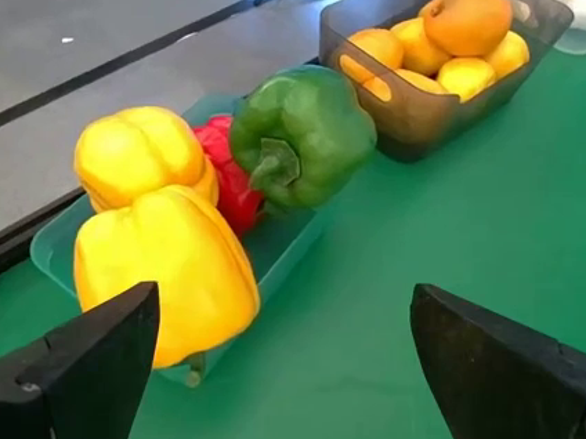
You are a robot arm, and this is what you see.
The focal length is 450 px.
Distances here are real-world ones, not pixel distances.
Between the spot at pixel (308,272) and the spot at pixel (477,115), what's the distance?
21.6 cm

How far away from the viewer does the spot at pixel (112,436) sit?
7.4 cm

Could you figure out which of the spot at pixel (43,145) and the spot at pixel (477,115) is farther away?
The spot at pixel (43,145)

